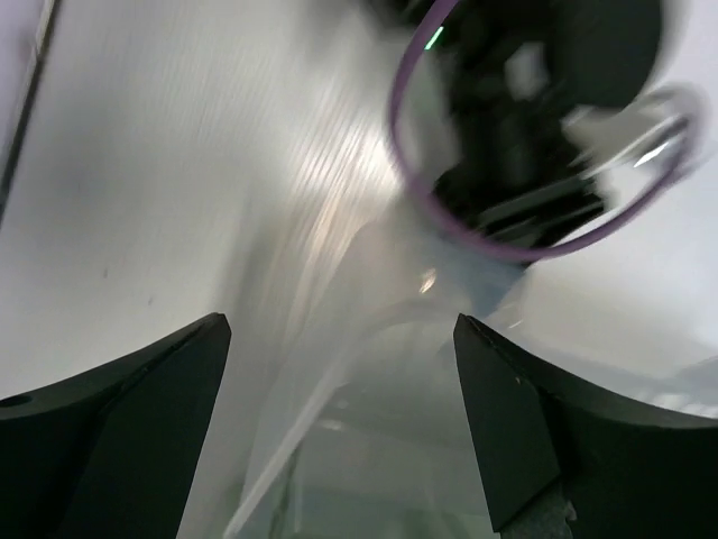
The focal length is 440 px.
<question>For this image, determine the depth of the point at (148, 65). Report lengths in centimeters. Just the number.</question>
<answer>27.3</answer>
<question>Work out how far the blurred translucent lid at (381, 427) is from the point at (66, 228). Report lengths in centimeters. Just the number.</question>
<answer>29.0</answer>
<question>Which object has the greater depth, the point at (426, 18) or the blurred translucent lid at (381, 427)?</question>
<answer>blurred translucent lid at (381, 427)</answer>
<question>When you look at this picture and think about how far things are from the camera, which would you say is nearer, the point at (463, 20) or the point at (66, 228)?</question>
<answer>point at (463, 20)</answer>
<question>Find the distance between the point at (549, 29) and the camera. Report lengths in centimeters. Just the number.</question>
<answer>17.6</answer>
<question>distance the point at (101, 480) and the point at (549, 29)
Report lengths in centimeters. Just the number.</question>
<answer>20.9</answer>
